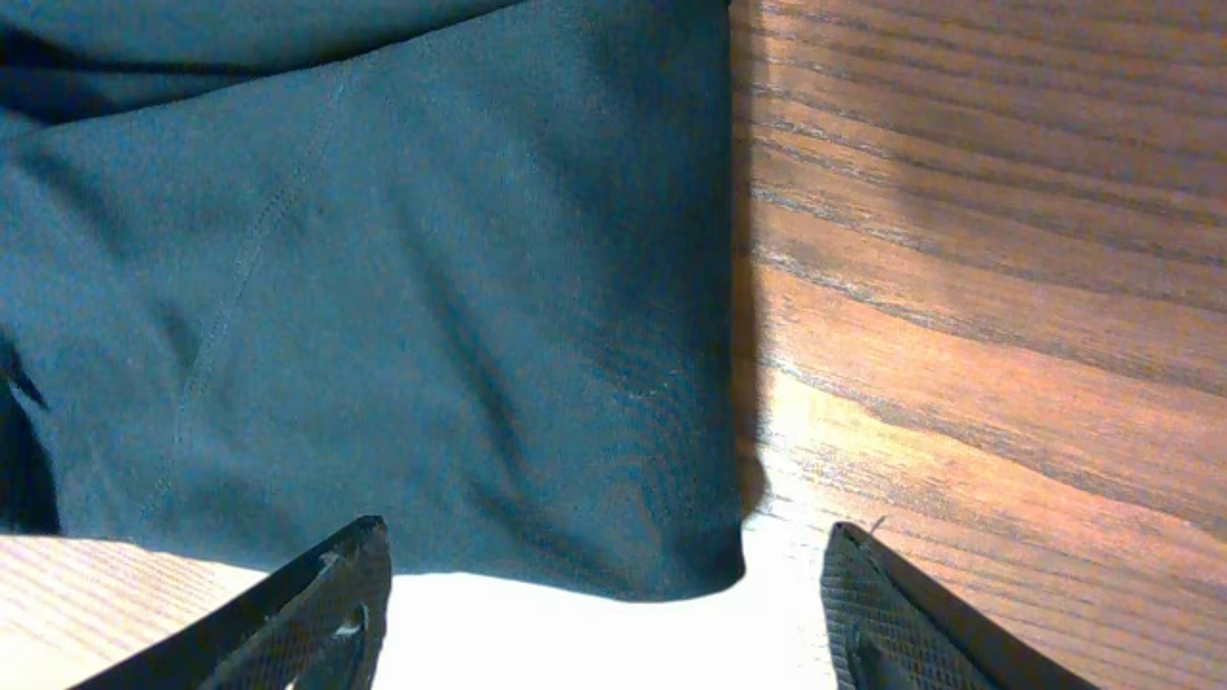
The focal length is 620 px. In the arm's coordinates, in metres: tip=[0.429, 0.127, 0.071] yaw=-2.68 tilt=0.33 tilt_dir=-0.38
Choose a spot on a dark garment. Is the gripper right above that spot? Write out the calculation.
Dark garment: at (369, 261)
Spot straight below the gripper: (671, 425)
Error right in the image: about -0.090 m
Error up in the image: about 0.041 m
Image right, in the arm's axes = (cos(yaw), sin(yaw)) = (cos(-2.68), sin(-2.68)) = (-0.895, -0.445)
Image up, in the arm's axes = (-sin(yaw), cos(yaw)) = (0.445, -0.895)
Move = error right * image right + error up * image up = -0.090 * (-0.895, -0.445) + 0.041 * (0.445, -0.895) = (0.099, 0.003) m
New position = tip + move = (0.429, 0.127) + (0.099, 0.003) = (0.528, 0.130) m
Length of the move = sqrt(0.099^2 + 0.003^2) = 0.099 m
Lined up (within 0.02 m)? 0.099 >= 0.02, so no
